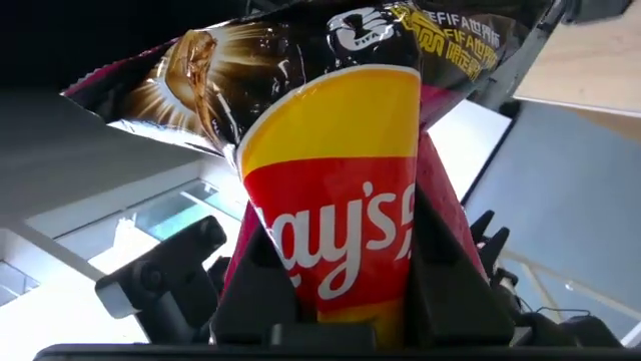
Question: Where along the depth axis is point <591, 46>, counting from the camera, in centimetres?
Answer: 79.7 centimetres

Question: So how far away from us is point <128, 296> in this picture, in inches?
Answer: 6.9 inches

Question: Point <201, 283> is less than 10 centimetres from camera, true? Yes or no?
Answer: no

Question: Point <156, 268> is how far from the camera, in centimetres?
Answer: 19.5 centimetres

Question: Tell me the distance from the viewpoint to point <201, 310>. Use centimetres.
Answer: 21.8 centimetres

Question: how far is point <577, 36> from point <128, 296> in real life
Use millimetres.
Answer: 1189 millimetres

